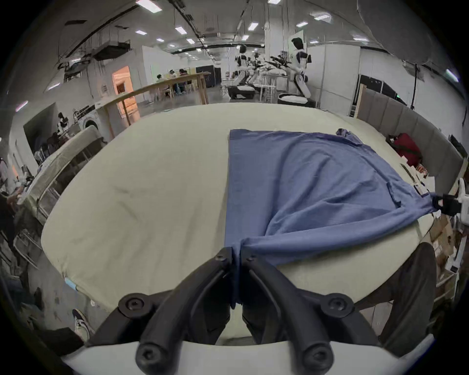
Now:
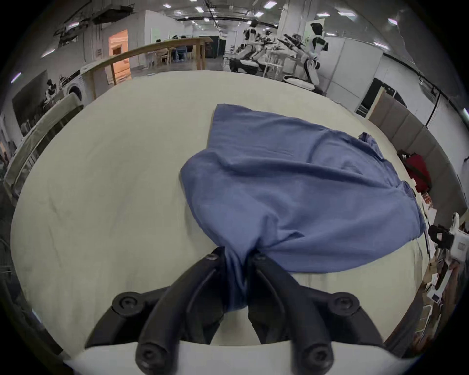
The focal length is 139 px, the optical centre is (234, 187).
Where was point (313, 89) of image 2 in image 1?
[306, 102]
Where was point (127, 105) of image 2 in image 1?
[164, 134]
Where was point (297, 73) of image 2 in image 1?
[290, 89]
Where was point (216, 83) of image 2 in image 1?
[224, 114]
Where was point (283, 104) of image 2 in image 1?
[275, 122]
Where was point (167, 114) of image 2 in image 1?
[200, 137]
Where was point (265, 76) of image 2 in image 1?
[262, 97]
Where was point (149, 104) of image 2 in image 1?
[183, 132]
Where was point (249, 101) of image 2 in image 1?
[251, 125]
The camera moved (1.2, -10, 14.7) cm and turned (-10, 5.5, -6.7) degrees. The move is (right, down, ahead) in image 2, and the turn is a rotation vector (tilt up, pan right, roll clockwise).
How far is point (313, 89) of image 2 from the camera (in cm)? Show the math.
In image 1: (306, 102)
Lens distortion: too large to triangulate
Depth ≈ 164.8 cm
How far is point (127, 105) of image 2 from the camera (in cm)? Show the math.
In image 1: (164, 134)
Lens distortion: too large to triangulate
Depth ≈ 28.5 cm
